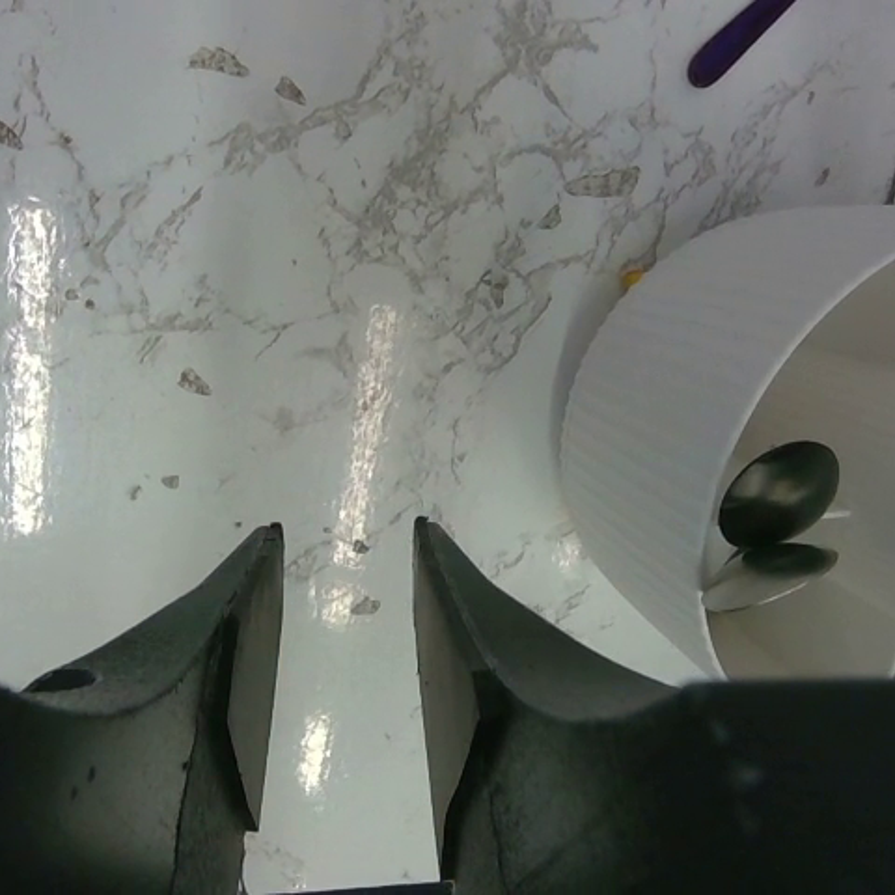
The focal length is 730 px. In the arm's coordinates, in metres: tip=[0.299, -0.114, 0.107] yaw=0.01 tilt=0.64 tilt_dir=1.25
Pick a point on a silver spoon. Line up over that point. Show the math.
Silver spoon: pixel (759, 577)
Where the gripper would land: (280, 426)
Offset right in the picture ≈ 0.093 m
Offset up in the picture ≈ -0.015 m
Picture right, in the arm's axes = (cos(yaw), sin(yaw)) = (cos(0.01), sin(0.01)) = (1.000, 0.010)
Picture up, in the arm's axes = (-sin(yaw), cos(yaw)) = (-0.010, 1.000)
Move = offset right × picture right + offset up × picture up = 0.093 × (1.000, 0.010) + (-0.015) × (-0.010, 1.000) = (0.093, -0.014) m
Target = tip + move = (0.299, -0.114) + (0.093, -0.014) = (0.392, -0.128) m
Length of the move = √(0.093² + (-0.014)²) = 0.094 m
Lined up to begin with (within 0.02 m)? 0.094 ≥ 0.02, so no
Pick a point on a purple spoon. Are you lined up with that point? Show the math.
Purple spoon: pixel (739, 36)
Where the gripper would land: (280, 426)
Offset right in the picture ≈ 0.150 m
Offset up in the picture ≈ 0.121 m
Picture right, in the arm's axes = (cos(yaw), sin(yaw)) = (cos(0.01), sin(0.01)) = (1.000, 0.010)
Picture up, in the arm's axes = (-sin(yaw), cos(yaw)) = (-0.010, 1.000)
Move = offset right × picture right + offset up × picture up = 0.150 × (1.000, 0.010) + 0.121 × (-0.010, 1.000) = (0.149, 0.122) m
Target = tip + move = (0.299, -0.114) + (0.149, 0.122) = (0.448, 0.008) m
Length of the move = √(0.149² + 0.122²) = 0.193 m
Lined up (within 0.02 m)? 0.193 ≥ 0.02, so no
